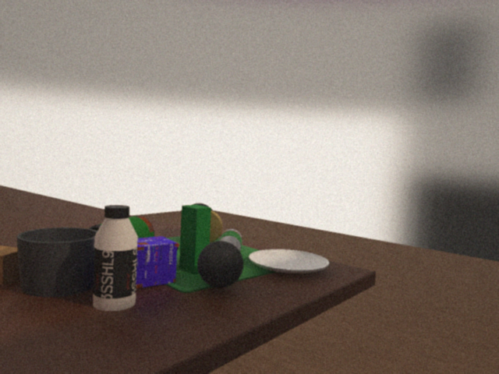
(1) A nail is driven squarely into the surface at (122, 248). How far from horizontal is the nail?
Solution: 0 deg
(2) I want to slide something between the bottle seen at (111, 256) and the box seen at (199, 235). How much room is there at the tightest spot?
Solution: 12.8 cm
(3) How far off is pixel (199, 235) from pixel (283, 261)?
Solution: 18.2 cm
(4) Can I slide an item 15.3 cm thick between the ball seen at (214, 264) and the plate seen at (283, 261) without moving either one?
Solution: no
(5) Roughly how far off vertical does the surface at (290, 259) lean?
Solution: 89 deg
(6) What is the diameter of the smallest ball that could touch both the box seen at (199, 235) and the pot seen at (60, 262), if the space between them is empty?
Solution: 12.9 cm
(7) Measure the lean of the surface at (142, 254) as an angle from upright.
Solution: 0 deg
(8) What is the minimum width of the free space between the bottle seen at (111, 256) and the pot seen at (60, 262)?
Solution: 3.1 cm
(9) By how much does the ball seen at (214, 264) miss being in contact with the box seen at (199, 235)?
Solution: 3.4 cm
